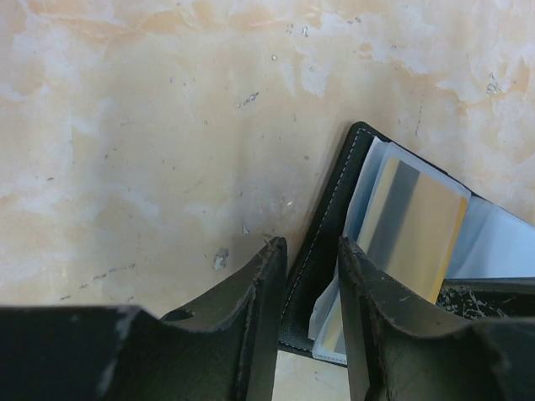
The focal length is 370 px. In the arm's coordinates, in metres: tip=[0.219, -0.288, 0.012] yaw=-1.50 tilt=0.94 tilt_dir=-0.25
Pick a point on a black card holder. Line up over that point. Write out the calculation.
Black card holder: at (314, 265)
Spot straight below the gripper: (301, 243)
Gap right in the image ≈ 0.006 m
Gap up in the image ≈ -0.010 m
Image right, in the arm's axes = (cos(yaw), sin(yaw)) = (cos(-1.50), sin(-1.50)) = (0.071, -0.997)
Image up, in the arm's axes = (-sin(yaw), cos(yaw)) = (0.997, 0.071)
Move = gap right × image right + gap up × image up = 0.006 × (0.071, -0.997) + (-0.010) × (0.997, 0.071) = (-0.010, -0.007) m
Target = tip + move = (0.219, -0.288) + (-0.010, -0.007) = (0.209, -0.295) m
Distance to move = √((-0.010)² + (-0.007)²) = 0.012 m
Lined up already (within 0.02 m)? 0.012 < 0.02, so yes
